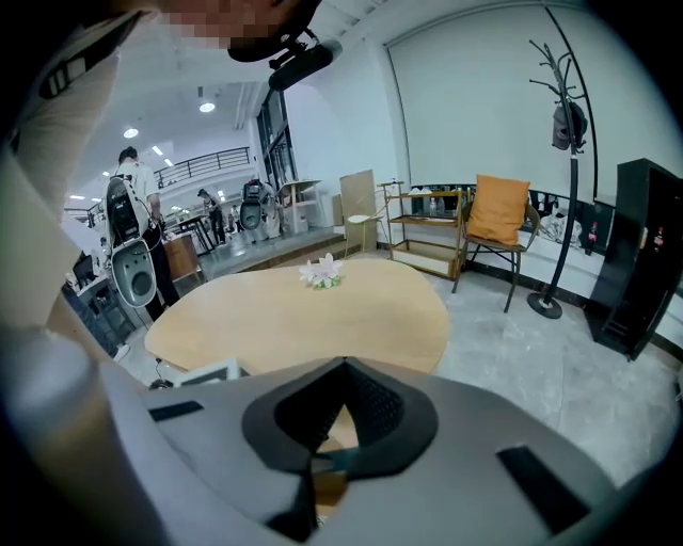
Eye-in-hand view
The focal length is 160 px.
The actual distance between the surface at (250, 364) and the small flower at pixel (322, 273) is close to 1 foot.
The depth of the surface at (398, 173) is 5 feet.
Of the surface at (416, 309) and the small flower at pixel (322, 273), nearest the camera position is the surface at (416, 309).
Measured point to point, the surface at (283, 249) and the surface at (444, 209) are 6 feet apart.
